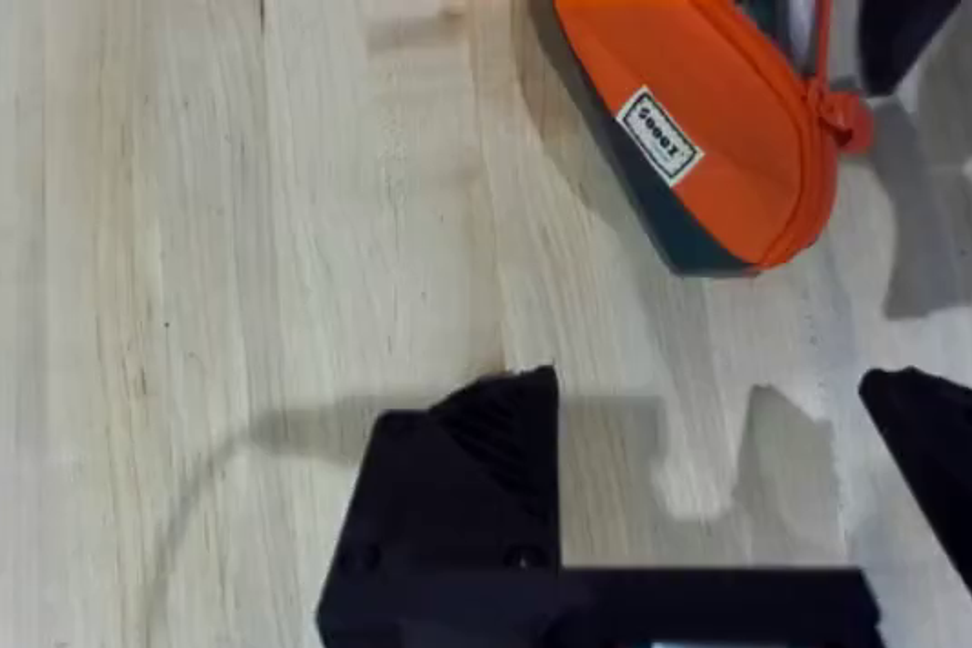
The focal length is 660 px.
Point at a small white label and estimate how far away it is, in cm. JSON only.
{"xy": [670, 148], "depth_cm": 26.4}
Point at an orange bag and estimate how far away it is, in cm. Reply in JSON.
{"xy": [732, 130], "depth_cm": 24.0}
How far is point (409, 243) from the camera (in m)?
0.289
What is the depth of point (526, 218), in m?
0.296
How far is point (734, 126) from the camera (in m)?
0.239
